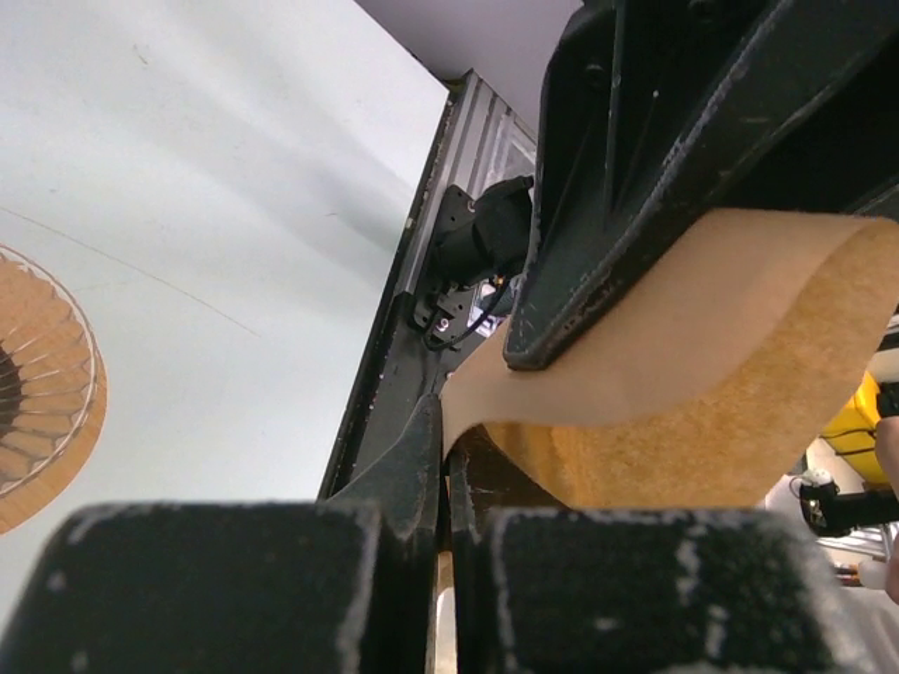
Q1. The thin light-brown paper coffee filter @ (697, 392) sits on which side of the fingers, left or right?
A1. right

